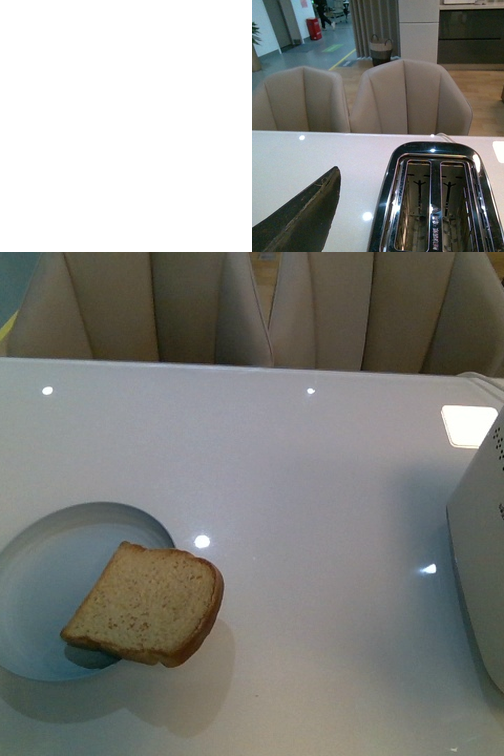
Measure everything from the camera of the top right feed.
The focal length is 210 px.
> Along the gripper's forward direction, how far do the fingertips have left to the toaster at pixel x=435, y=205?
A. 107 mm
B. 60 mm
A. 107 mm
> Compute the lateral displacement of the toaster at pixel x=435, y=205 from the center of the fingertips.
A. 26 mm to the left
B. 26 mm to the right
B. 26 mm to the right
